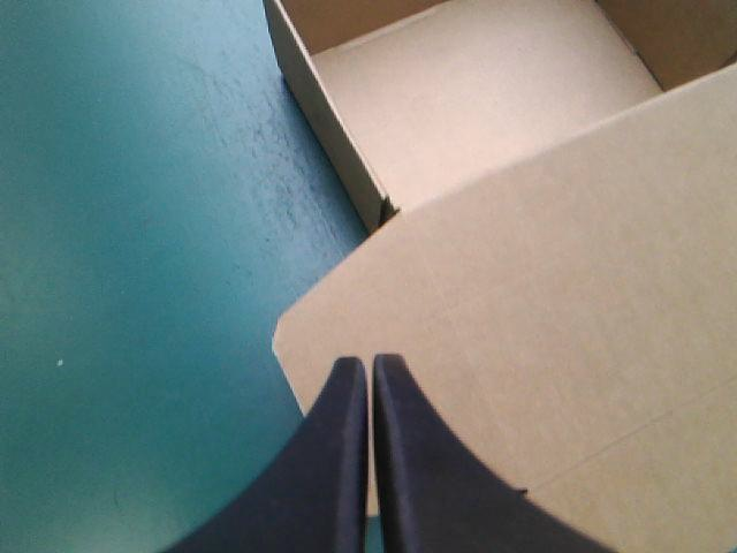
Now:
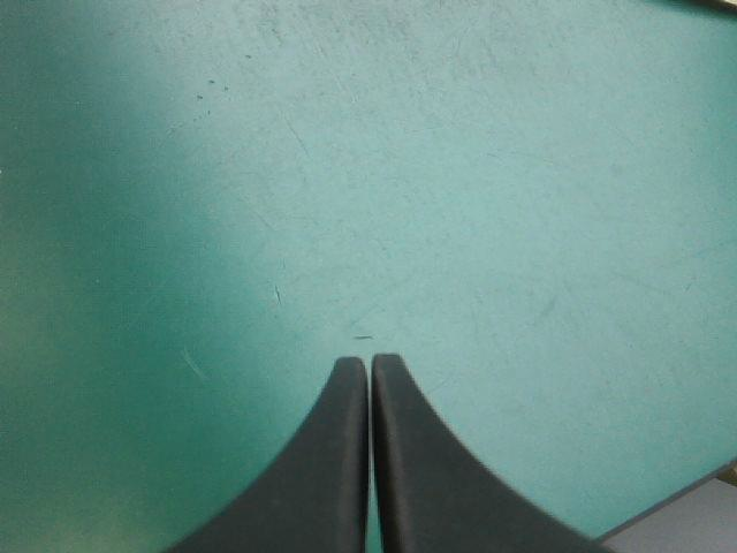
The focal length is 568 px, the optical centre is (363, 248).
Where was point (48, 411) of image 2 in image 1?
out of view
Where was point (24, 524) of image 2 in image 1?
out of view
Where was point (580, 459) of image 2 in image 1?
out of view
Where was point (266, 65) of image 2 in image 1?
[283, 248]
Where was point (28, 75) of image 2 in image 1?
[78, 265]
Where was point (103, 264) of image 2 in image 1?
[155, 449]
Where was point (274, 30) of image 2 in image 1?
[288, 212]
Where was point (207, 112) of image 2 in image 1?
[234, 298]
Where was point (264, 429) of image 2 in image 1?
out of view
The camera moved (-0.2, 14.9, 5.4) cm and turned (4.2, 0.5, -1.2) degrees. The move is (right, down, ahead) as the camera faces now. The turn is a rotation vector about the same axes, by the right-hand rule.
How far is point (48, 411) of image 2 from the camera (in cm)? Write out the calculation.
Same point in image 1: out of view, so can't triangulate
Estimated depth ~ 28.2 cm
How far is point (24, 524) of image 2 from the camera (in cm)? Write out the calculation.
Same point in image 1: out of view, so can't triangulate
Estimated depth ~ 26.3 cm
